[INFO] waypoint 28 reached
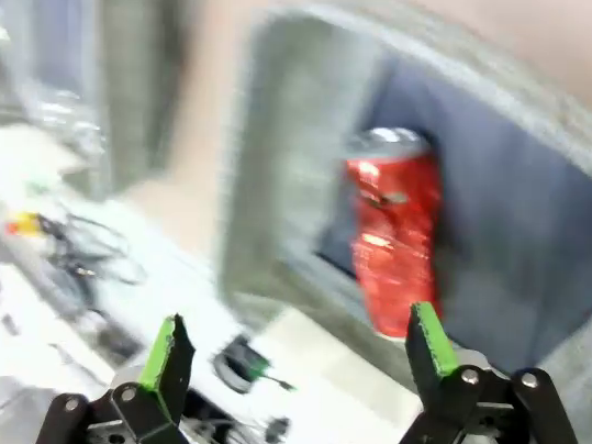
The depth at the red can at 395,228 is 0.228m.
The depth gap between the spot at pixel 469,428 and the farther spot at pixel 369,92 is 0.137m.
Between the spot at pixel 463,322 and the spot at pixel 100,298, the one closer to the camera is the spot at pixel 463,322.
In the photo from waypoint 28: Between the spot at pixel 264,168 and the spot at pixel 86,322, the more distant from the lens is the spot at pixel 86,322.
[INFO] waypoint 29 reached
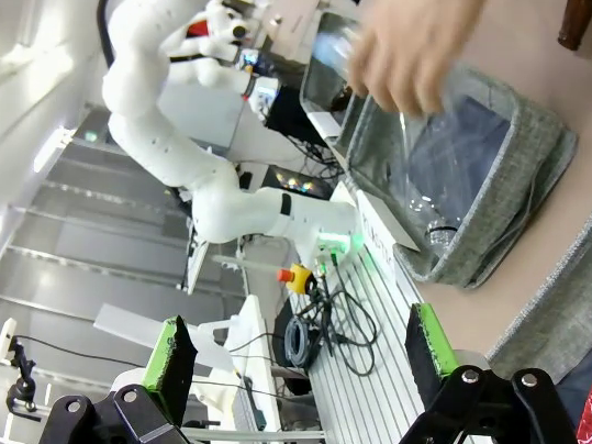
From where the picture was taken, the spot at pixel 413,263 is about 0.436m away.
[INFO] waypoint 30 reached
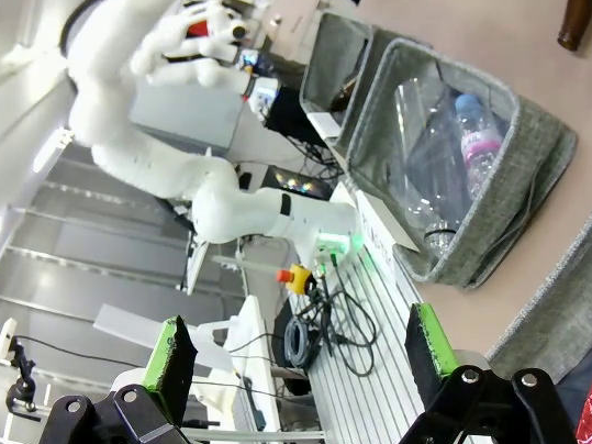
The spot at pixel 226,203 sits 0.892m from the camera.
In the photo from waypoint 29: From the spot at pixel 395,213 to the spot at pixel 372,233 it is 0.046m.
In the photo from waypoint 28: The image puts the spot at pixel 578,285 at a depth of 0.219m.
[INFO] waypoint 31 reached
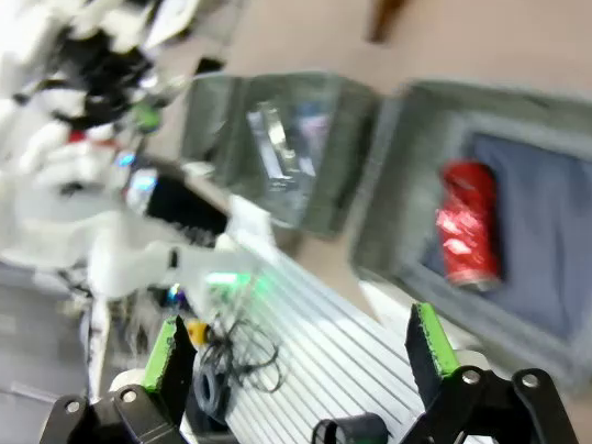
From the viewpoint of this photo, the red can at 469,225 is 0.356m away.
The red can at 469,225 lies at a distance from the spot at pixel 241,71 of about 0.834m.
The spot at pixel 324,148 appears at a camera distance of 0.505m.
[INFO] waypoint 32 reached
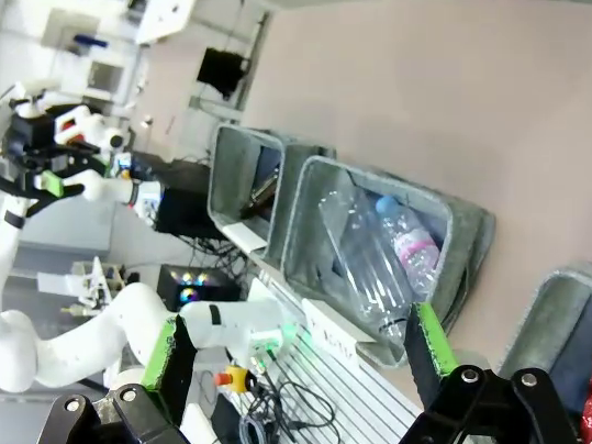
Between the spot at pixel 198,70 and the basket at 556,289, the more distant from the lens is the spot at pixel 198,70.
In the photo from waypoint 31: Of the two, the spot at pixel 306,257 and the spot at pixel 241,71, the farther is the spot at pixel 241,71.
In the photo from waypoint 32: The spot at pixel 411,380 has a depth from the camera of 0.537m.
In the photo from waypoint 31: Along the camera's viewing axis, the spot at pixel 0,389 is 2.801m out.
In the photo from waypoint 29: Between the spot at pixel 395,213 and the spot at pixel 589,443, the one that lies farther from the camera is the spot at pixel 395,213.
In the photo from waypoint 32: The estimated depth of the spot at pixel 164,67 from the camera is 2.097m.
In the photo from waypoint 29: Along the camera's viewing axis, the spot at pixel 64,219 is 3.837m out.
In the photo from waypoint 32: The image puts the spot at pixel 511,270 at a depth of 0.440m.
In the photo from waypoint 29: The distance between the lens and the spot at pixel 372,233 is 0.556m.
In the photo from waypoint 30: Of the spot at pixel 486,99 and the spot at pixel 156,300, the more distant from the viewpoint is the spot at pixel 156,300.
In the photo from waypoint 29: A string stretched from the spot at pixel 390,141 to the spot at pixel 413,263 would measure 0.245m.
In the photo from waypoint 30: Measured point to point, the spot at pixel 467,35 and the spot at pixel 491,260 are 0.346m apart.
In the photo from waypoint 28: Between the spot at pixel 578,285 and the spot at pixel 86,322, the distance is 1.050m.
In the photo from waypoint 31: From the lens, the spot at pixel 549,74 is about 0.348m away.
